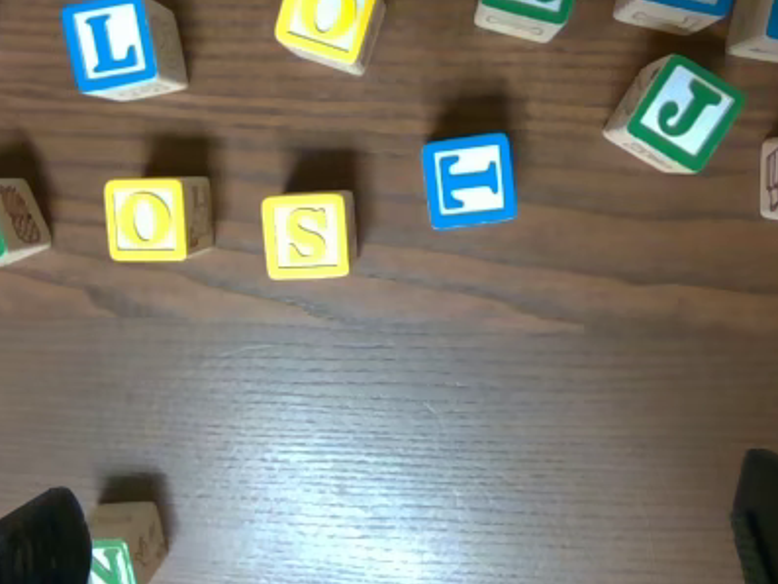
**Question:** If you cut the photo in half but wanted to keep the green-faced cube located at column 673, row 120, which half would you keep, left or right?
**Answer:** right

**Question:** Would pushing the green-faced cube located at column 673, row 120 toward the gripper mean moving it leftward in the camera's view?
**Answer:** yes

